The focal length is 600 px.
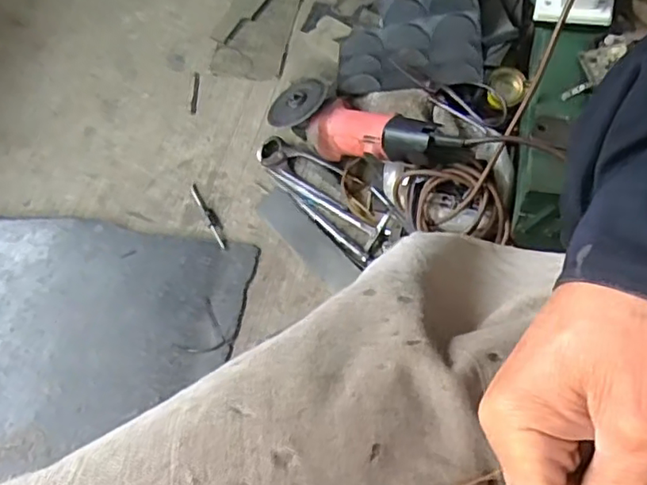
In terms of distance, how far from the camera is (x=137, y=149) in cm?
82.8

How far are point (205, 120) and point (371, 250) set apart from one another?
0.306 m

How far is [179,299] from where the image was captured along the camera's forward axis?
0.738m

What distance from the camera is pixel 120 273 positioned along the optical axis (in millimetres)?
759

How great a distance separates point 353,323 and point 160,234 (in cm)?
51.5

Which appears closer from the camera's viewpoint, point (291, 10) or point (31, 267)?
point (31, 267)

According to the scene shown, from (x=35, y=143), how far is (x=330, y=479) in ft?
2.502

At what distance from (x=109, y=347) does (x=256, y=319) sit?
0.179 meters

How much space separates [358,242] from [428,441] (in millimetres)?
493

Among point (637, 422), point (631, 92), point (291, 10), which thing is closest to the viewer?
point (637, 422)

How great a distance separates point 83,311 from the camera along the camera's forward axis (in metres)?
0.741

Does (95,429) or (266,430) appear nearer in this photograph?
(266,430)

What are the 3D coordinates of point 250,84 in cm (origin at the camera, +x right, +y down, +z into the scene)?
(-10.2, -22.2, 84.5)

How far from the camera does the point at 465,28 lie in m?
0.739

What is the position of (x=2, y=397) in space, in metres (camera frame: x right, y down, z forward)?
(-0.378, 0.183, 0.709)

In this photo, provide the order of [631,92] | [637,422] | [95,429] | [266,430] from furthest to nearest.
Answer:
[95,429] > [266,430] > [631,92] > [637,422]

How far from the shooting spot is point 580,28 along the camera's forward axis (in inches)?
24.94

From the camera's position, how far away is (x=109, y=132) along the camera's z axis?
841 mm

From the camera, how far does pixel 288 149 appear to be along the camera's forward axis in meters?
0.800

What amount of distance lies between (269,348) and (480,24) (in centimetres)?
57.6

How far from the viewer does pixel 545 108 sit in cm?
61.8

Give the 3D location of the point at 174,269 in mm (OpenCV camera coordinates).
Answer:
(-187, 34, 754)

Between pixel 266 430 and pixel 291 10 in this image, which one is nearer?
pixel 266 430
